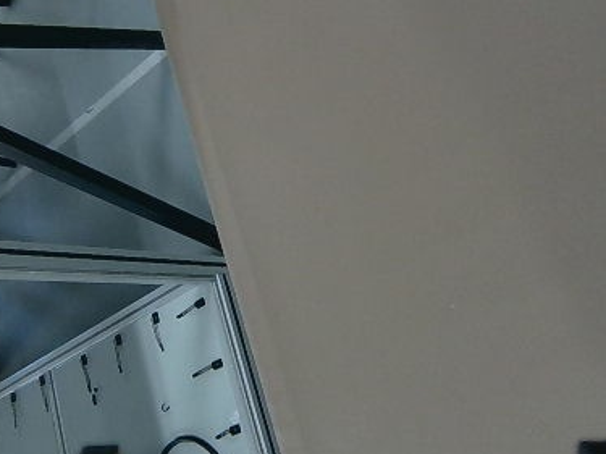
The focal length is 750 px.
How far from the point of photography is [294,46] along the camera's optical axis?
0.586m

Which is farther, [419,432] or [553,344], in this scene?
[419,432]

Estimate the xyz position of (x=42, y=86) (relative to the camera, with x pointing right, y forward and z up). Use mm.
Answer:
(-808, 2300, 437)

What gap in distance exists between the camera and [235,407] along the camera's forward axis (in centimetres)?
157.7

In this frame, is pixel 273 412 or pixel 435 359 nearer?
pixel 435 359

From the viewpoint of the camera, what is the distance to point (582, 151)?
45.0 centimetres

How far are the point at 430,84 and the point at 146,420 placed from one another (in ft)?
4.584

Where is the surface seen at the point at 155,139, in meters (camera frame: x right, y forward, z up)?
(-0.384, 1.944, 0.228)

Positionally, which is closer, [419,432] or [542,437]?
[542,437]

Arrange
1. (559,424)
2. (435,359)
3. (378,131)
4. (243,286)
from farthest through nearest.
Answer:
(243,286)
(378,131)
(435,359)
(559,424)

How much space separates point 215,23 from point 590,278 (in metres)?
0.372

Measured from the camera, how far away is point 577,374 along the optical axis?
0.445m

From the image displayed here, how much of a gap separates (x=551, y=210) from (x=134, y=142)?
5.447 feet

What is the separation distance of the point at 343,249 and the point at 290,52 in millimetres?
166

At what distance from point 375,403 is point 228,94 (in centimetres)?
27.6

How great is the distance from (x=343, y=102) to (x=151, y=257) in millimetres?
968

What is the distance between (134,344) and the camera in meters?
1.776

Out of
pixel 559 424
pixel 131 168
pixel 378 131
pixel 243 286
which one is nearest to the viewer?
pixel 559 424

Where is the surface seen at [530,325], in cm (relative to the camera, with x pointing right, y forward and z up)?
(13.7, 46.1, -5.9)

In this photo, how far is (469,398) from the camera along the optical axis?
48.0 cm

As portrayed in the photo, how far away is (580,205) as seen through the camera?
44.8 cm

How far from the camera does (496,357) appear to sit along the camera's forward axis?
471 mm

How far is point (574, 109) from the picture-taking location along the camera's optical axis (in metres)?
0.454
